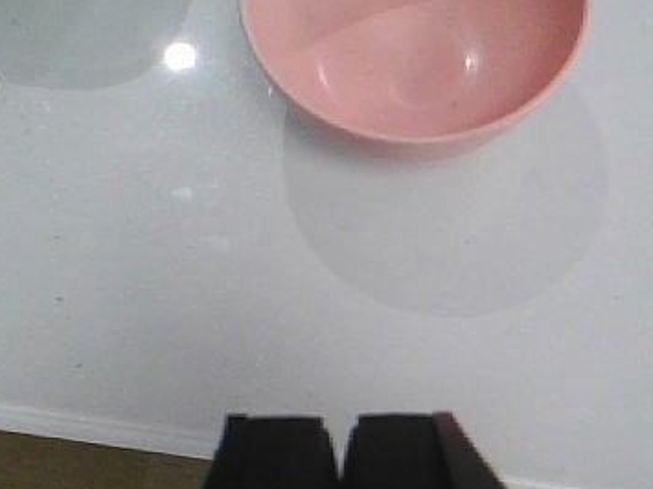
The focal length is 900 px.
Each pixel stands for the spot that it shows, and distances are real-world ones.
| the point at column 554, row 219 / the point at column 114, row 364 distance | 19 centimetres |
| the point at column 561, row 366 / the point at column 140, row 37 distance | 23 centimetres |
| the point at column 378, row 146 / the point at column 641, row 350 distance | 13 centimetres |
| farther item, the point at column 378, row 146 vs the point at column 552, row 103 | the point at column 552, row 103 |
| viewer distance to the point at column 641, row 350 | 36 centimetres |
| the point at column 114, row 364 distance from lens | 35 centimetres |
